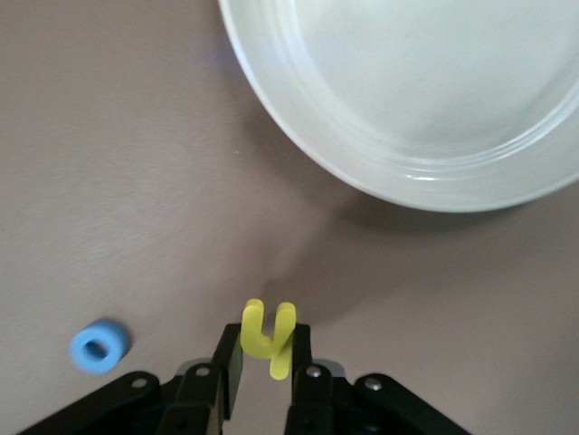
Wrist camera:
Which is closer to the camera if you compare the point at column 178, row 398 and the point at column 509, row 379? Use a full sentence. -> The point at column 178, row 398 and the point at column 509, row 379 differ in depth, and the closer of them is the point at column 178, row 398.
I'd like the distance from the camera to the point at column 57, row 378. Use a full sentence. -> In this image, the depth of the point at column 57, row 378 is roughly 18.5 cm.
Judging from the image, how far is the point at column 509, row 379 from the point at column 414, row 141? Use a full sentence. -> The point at column 509, row 379 and the point at column 414, row 141 are 14.5 cm apart.
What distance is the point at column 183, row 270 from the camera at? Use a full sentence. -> Measured from the camera, the point at column 183, row 270 is 17.6 cm away.
